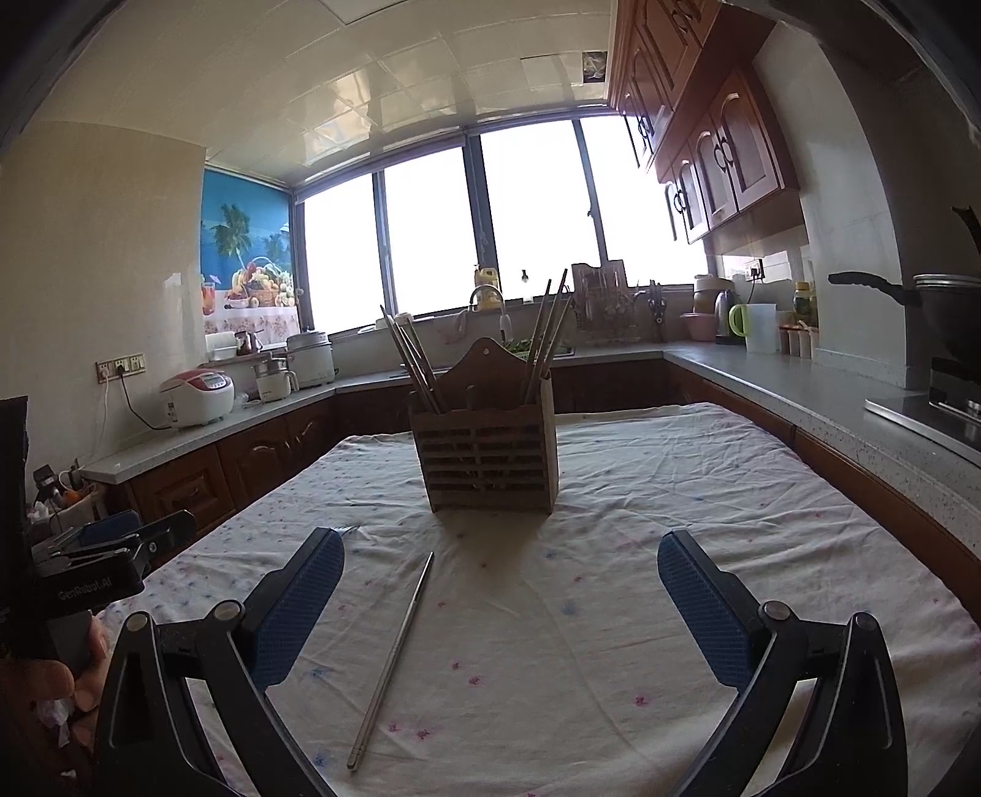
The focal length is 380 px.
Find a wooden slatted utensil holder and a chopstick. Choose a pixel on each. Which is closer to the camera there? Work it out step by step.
Wooden slatted utensil holder: at (488, 452), depth: about 38.6 cm
Chopstick: at (406, 621), depth: about 24.3 cm
Depths: 24.3 < 38.6
Closer to the camera: chopstick
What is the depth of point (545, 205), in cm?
193.3
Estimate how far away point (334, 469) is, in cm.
61.6
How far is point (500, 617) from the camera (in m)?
0.243
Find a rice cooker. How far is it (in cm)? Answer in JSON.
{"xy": [199, 396], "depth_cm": 105.8}
